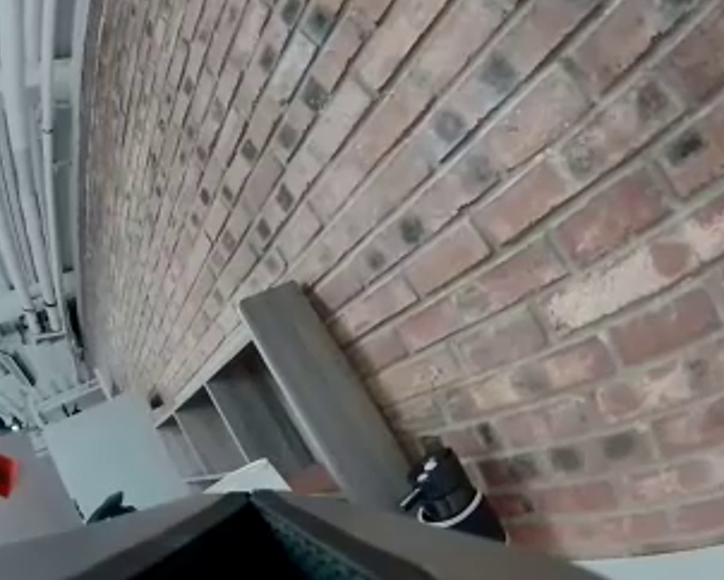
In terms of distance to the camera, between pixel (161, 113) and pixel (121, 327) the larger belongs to pixel (121, 327).
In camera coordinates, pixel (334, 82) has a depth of 45.9 cm.
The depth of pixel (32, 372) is 272.2 cm.
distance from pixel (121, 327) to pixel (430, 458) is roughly 174.6 cm
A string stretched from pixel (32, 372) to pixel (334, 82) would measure 421.1 cm.
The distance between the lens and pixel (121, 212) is 108.9 cm.
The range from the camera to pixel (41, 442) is 103.8 cm.
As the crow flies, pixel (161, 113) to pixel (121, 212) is 54.5 cm.
